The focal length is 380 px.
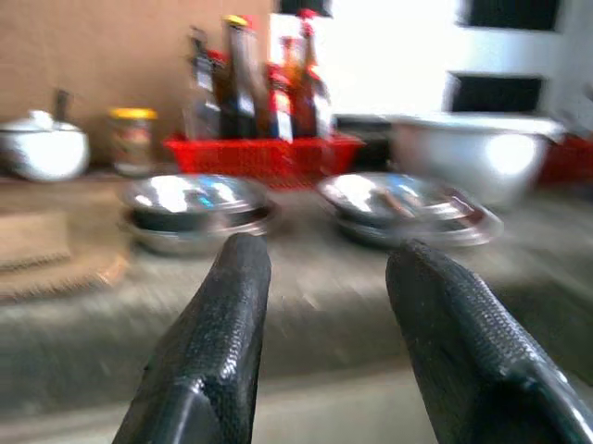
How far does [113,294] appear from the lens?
0.285m

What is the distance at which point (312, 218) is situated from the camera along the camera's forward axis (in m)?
0.452

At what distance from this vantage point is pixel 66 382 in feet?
0.871

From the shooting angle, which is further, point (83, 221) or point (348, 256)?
point (83, 221)

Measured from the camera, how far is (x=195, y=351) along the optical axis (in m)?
0.058

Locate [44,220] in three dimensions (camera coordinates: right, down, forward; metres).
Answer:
(-0.275, 0.004, 0.410)

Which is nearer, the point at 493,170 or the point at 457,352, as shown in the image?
the point at 457,352

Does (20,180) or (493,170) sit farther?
(20,180)

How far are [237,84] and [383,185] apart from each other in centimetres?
30.1

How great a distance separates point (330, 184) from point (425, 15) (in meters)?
0.614

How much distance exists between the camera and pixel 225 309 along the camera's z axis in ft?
0.214

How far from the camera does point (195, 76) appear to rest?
1.894 feet

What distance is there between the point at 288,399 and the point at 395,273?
0.264m

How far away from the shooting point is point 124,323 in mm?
263

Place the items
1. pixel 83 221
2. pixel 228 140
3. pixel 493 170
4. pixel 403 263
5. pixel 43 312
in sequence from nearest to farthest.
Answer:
pixel 403 263 < pixel 43 312 < pixel 83 221 < pixel 493 170 < pixel 228 140

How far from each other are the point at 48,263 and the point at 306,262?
0.730 ft

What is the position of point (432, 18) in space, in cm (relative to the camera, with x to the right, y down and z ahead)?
(30.8, -44.9, 83.8)

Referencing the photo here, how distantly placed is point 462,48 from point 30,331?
0.966m

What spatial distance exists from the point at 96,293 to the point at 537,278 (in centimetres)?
37.0

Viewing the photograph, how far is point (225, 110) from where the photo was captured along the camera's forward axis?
61.1 cm

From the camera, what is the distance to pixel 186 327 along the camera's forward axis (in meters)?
0.063

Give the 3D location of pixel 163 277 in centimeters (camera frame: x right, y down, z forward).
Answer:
(-10.9, 5.0, 31.1)

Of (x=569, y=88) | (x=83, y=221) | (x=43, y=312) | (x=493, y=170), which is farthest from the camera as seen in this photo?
(x=569, y=88)
